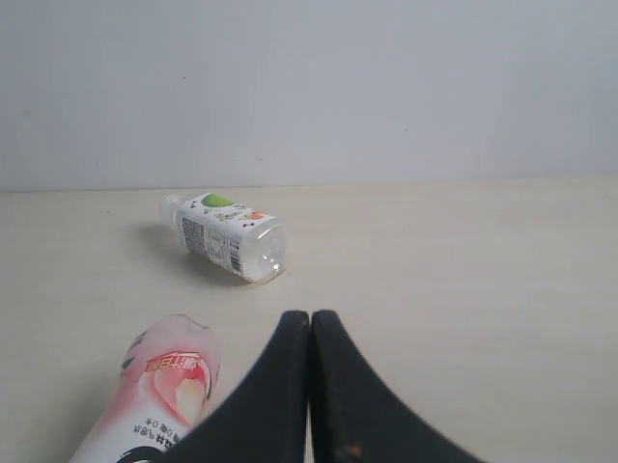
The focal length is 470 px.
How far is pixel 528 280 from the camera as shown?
1.573 feet

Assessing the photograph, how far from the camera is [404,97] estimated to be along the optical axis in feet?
2.08

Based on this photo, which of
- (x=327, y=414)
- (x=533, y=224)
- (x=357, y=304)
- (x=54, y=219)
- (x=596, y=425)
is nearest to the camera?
(x=327, y=414)

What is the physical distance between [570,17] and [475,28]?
0.362 feet

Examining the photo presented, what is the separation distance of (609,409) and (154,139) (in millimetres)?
601

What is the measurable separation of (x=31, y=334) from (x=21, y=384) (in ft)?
0.21

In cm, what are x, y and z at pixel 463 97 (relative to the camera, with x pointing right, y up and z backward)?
(20.5, 15.3, -63.0)

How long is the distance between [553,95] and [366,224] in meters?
0.30

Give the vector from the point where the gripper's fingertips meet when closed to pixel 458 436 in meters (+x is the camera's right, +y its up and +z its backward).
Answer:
(0.105, -0.123, -0.213)

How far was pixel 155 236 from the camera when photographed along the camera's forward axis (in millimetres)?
592

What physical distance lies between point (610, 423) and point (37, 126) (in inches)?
28.94

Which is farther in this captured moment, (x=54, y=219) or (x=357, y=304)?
(x=54, y=219)

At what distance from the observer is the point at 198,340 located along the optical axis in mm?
343

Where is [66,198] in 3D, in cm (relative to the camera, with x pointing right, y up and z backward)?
(-35.4, 2.3, -70.5)

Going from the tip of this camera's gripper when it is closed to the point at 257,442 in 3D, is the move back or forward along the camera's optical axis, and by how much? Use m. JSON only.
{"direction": "back", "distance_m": 0.055}

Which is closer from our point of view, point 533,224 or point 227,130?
point 533,224

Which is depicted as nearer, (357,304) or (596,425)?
(596,425)

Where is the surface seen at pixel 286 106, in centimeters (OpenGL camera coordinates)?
(-2.8, 14.6, -64.7)

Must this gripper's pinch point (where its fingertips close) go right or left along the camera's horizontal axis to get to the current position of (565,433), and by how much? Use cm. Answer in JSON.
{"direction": "right", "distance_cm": 17.9}

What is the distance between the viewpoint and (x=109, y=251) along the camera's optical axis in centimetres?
56.8

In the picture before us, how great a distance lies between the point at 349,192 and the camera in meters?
0.68

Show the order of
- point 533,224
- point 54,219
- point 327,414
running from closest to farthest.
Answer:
1. point 327,414
2. point 533,224
3. point 54,219

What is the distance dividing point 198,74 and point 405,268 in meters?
0.37

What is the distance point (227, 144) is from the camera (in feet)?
2.23

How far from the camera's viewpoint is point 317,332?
10.2cm

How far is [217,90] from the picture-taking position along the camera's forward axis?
63.9 cm

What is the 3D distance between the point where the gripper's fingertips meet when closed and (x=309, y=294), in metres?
0.36
